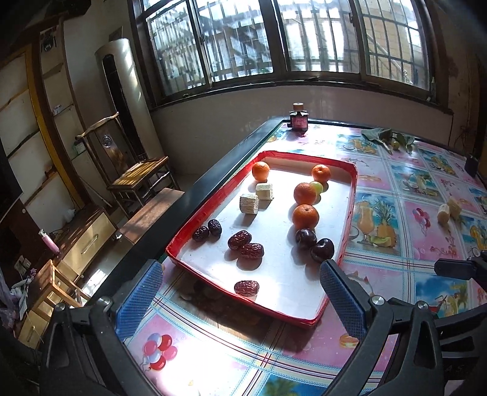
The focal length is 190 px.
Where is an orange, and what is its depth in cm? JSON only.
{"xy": [305, 215], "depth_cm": 23.3}
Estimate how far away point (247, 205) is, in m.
0.28
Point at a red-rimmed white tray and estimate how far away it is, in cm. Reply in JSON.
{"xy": [291, 295], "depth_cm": 18.5}
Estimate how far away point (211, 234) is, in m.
0.28
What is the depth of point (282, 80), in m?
1.14
